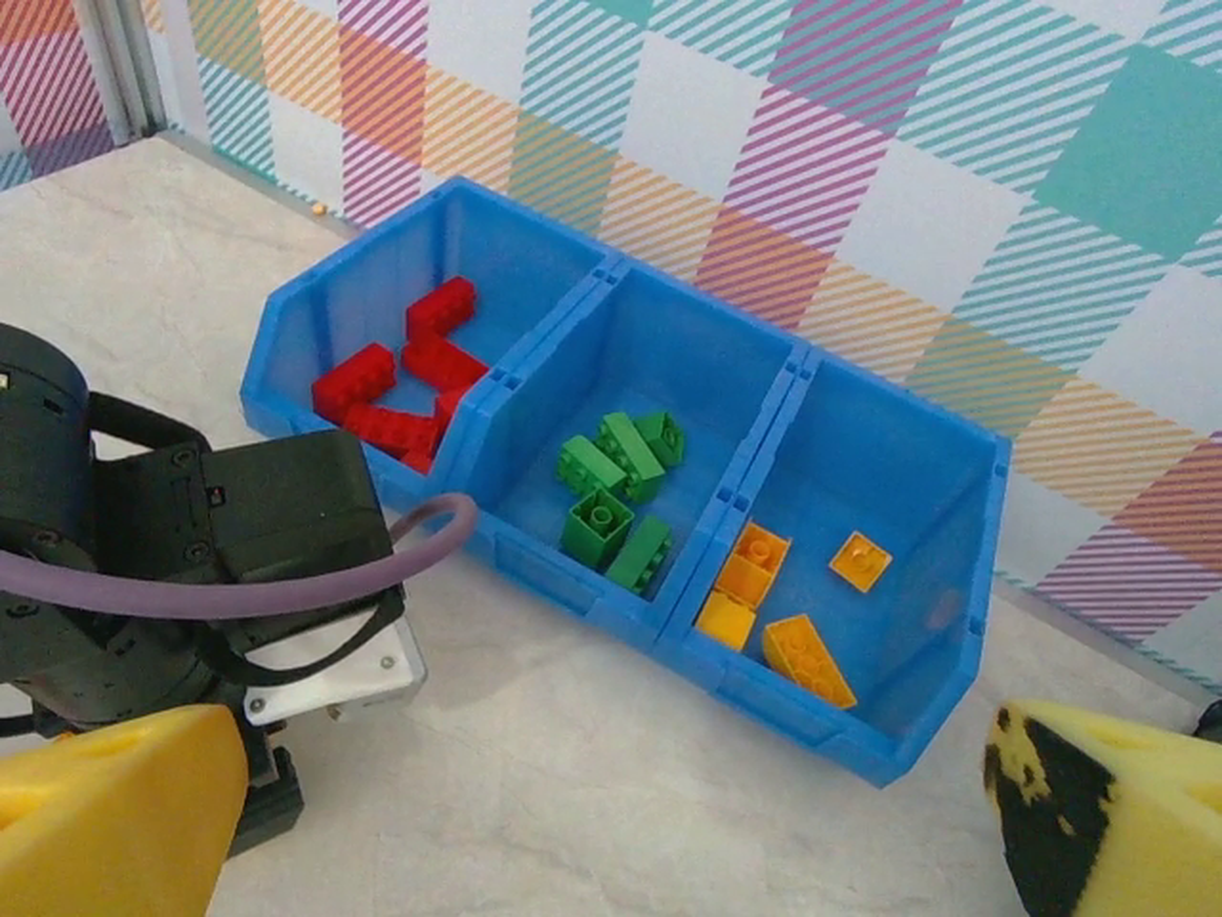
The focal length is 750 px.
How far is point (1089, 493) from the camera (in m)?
0.53
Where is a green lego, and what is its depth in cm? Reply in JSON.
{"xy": [634, 568], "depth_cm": 47.6}
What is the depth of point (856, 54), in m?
0.44
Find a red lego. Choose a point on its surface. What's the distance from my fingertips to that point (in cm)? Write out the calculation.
Where the fingertips would meet: at (614, 744), depth ≈ 9.3 cm
Red lego: at (447, 306), depth ≈ 60.5 cm
Forward = object depth - fingertip depth = 60.5 - 9.3 = 51.2 cm
Right of the fingertips ≈ -12.6 cm
Down from the fingertips ≈ -16.0 cm
Distance = √(forward² + right² + down²) = √(51.2² + (-12.6)² + (-16.0)²) = 55.1 cm
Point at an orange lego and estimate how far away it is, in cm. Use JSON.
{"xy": [795, 650], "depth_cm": 47.9}
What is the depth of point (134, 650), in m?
0.23
